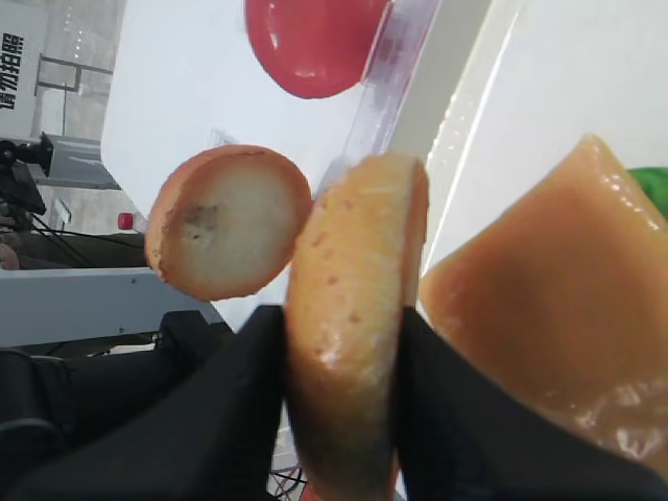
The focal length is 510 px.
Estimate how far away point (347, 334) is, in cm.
9.4
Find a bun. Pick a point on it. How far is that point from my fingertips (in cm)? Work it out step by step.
Where the fingertips would meet: at (335, 339), depth: about 12.2 cm
Bun: at (231, 213), depth: about 27.1 cm
Ahead = object depth - fingertip depth = 27.1 - 12.2 = 14.9 cm
Right of the fingertips: about -5.6 cm
Down from the fingertips: about -3.6 cm
Total distance = sqrt(ahead^2 + right^2 + down^2) = sqrt(14.9^2 + (-5.6)^2 + (-3.6)^2) = 16.3 cm
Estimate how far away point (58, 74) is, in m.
2.26
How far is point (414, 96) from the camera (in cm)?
23.6
